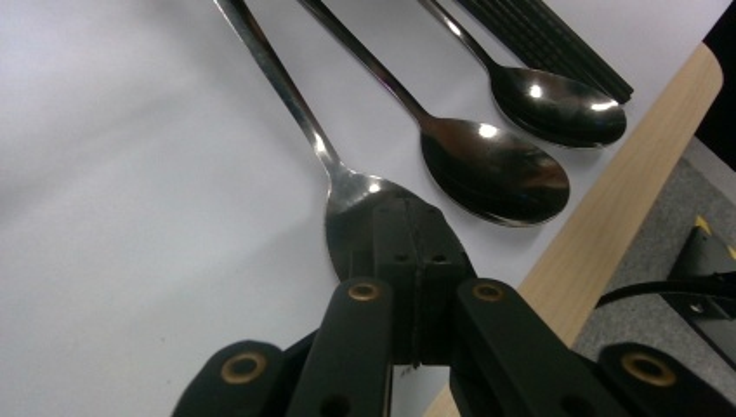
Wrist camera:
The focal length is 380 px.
What depth does the camera see the spoon @ (348, 186) at?
1. 5 centimetres 2. 20 centimetres 3. 10 centimetres
3.
What depth does the camera see the point at (94, 47) at?
1. 5 centimetres 2. 1 centimetre 3. 3 centimetres 4. 11 centimetres
4.
What depth does the camera see the point at (195, 308) at?
1. 2 centimetres 2. 10 centimetres 3. 20 centimetres 4. 5 centimetres
2.
What depth does the camera see the point at (618, 108) at?
1. 26 centimetres 2. 14 centimetres
2.
What depth does the camera see the point at (13, 139) at?
1. 14 centimetres 2. 10 centimetres 3. 31 centimetres 4. 21 centimetres
2.
What depth does the camera see the point at (566, 26) at?
1. 9 centimetres 2. 32 centimetres 3. 5 centimetres 4. 17 centimetres
4.
quick check: the point at (230, 82) or the point at (30, 397) closer to cam?
1. the point at (230, 82) 2. the point at (30, 397)
2.
Work out how far the point at (566, 26) is from the point at (94, 47).
1. 26 centimetres 2. 18 centimetres 3. 37 centimetres
2.
